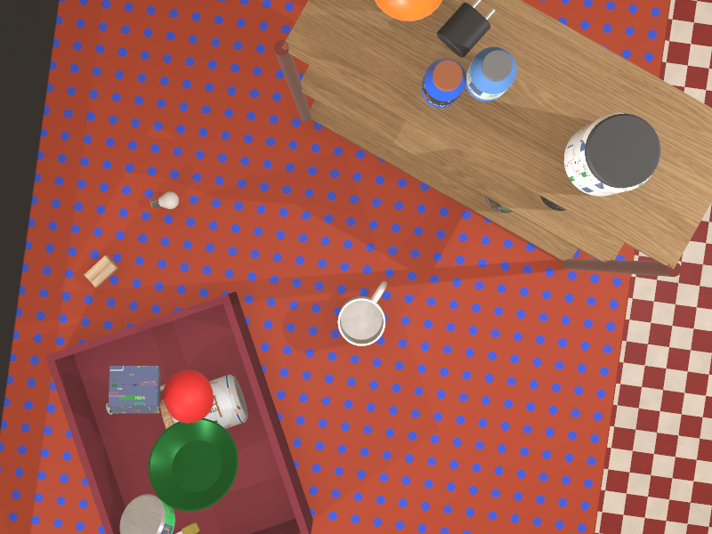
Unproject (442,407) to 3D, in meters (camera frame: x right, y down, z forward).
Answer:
(0.144, 0.232, 1.887)

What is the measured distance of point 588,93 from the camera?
125.4 cm

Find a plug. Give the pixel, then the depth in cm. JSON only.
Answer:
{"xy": [465, 28], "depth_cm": 122.7}

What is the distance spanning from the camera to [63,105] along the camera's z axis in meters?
1.882

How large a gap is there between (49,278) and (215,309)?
0.281m

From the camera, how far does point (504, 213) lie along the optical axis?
187.3cm

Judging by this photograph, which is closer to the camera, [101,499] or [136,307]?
[101,499]

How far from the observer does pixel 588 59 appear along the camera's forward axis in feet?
4.113

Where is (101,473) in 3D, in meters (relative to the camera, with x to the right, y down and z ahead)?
(-0.406, 0.330, 1.816)

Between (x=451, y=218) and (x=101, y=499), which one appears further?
(x=451, y=218)

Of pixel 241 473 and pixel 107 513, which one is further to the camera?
pixel 241 473

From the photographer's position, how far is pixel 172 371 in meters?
1.884

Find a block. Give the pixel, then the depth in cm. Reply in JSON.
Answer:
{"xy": [101, 271], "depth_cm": 186.8}

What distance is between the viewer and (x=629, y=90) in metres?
1.254

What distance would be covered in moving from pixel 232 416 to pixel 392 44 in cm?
77.4

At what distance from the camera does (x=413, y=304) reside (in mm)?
1885

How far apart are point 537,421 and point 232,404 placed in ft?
1.655

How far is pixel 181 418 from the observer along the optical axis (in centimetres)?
174.4

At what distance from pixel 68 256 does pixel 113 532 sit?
0.456 meters
